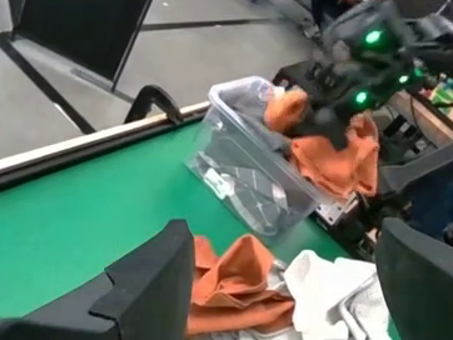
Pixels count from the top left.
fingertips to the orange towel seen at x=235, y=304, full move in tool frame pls The gripper should go 0.9 in to the left, 9.4 in down and 10.8 in forward.
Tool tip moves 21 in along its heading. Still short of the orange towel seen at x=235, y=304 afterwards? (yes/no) No.
